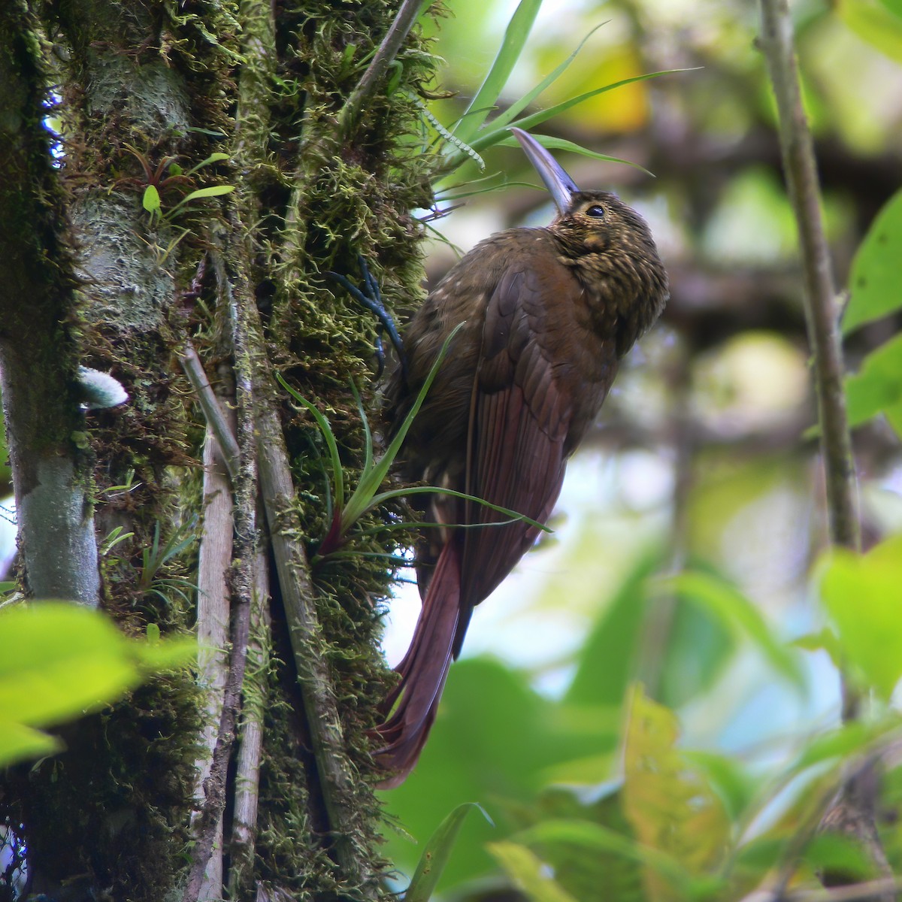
the narrow grass-like leaf at (543, 116) compared to the spot at pixel (544, 457), nearer: narrow grass-like leaf at (543, 116)
the spot at pixel (278, 734) depth from viewpoint (cm): 41.6
distance between the narrow grass-like leaf at (543, 116) and the spot at pixel (544, 457) (cm): 16.0
the spot at pixel (180, 351) distance from viewpoint (cm): 41.4
the spot at pixel (189, 549) depth estimate (cm): 41.6
